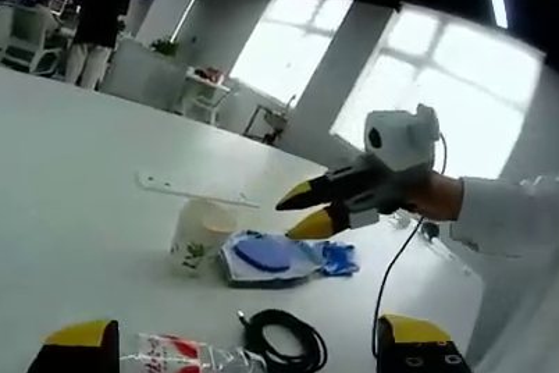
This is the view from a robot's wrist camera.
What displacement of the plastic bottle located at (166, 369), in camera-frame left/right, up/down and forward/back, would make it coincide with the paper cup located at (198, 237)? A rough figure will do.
right by 0 cm, then up by 7 cm, then forward by 15 cm
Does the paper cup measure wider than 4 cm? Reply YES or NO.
YES
